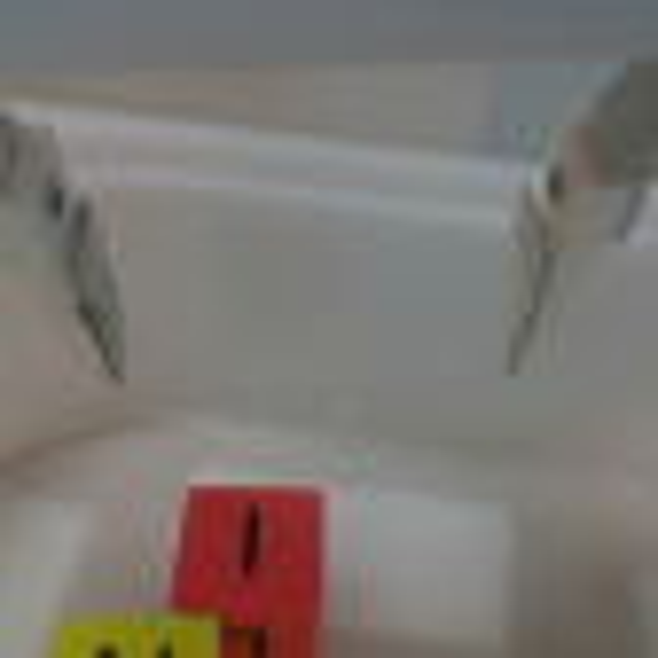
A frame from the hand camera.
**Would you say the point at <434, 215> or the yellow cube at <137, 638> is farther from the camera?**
The point at <434, 215>

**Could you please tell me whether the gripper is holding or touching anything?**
The gripper's jaws are open and are not holding anything.

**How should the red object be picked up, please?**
Grip gently by opposite sides.

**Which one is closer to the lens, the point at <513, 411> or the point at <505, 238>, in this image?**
The point at <505, 238>

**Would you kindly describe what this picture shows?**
Two open gripper jaws are above a pale container with a red block and part of a yellow block, both with black markings, at the bottom of the view.

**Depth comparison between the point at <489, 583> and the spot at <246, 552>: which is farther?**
The point at <489, 583>

